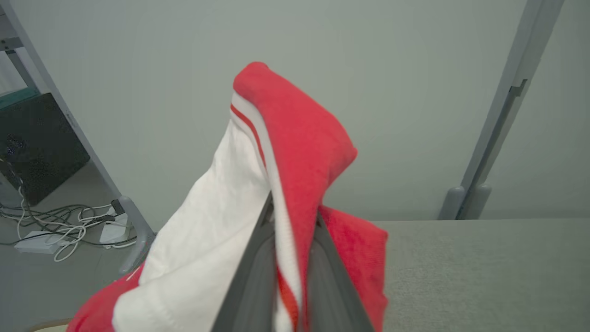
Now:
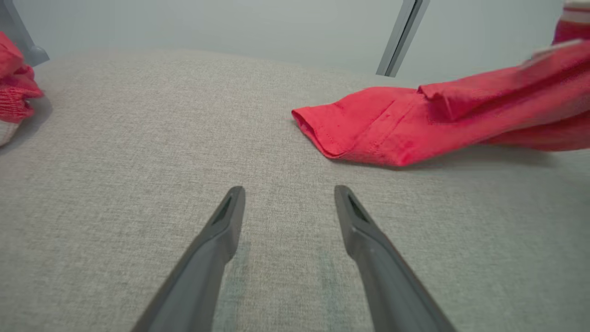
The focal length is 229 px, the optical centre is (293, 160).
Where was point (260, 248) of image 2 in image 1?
out of view
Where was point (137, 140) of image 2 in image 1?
out of view
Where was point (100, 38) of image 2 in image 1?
[172, 185]
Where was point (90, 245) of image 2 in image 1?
out of view
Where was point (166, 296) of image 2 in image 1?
on the gripper
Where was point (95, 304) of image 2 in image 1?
out of view
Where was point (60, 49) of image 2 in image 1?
[136, 196]
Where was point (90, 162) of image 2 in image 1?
out of view
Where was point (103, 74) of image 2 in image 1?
out of view
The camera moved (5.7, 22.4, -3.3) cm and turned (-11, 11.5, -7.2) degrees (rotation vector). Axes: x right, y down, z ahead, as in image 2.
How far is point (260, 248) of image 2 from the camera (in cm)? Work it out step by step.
In image 1: out of view, so can't triangulate
Estimated depth ≈ 13.2 cm
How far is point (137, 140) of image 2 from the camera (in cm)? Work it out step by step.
In image 1: out of view, so can't triangulate
Estimated depth ≈ 17.7 cm
